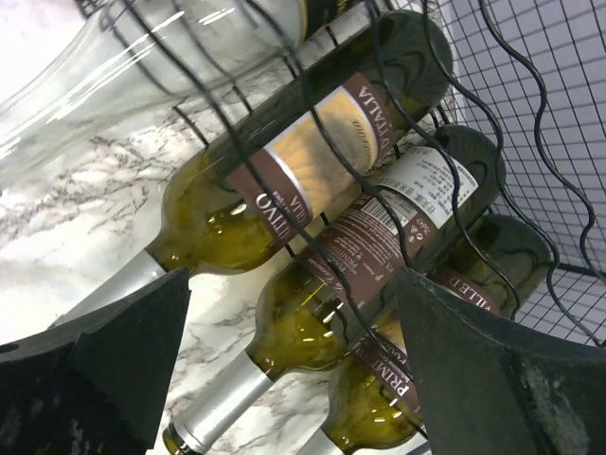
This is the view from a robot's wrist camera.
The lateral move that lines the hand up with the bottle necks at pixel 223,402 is 4.4 cm left.
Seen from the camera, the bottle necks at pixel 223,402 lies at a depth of 22.1 cm.
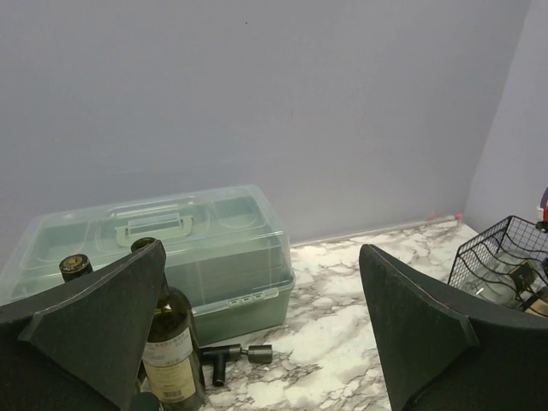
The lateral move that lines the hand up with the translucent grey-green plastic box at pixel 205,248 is 9.8 cm left.
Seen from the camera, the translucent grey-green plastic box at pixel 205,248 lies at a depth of 49.5 cm.
